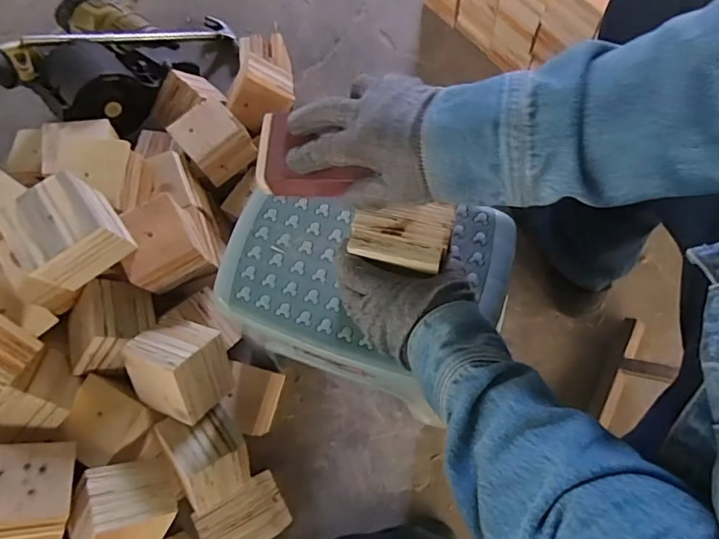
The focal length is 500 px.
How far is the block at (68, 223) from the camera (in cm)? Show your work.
Endpoints: (32, 186), (95, 277)
Real span ≈ 13.2 cm
Span in the image = √((95 - 32)² + (277 - 186)²) = 111 px
Depth = focal length · real span / span in the image = 500 · 13.2 / 111 = 59.5 cm
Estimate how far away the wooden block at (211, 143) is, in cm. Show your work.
Endpoints: (188, 109), (242, 171)
Real span ≈ 13.3 cm
Span in the image = √((242 - 188)² + (171 - 109)²) = 82 px
Depth = focal length · real span / span in the image = 500 · 13.3 / 82 = 81.1 cm
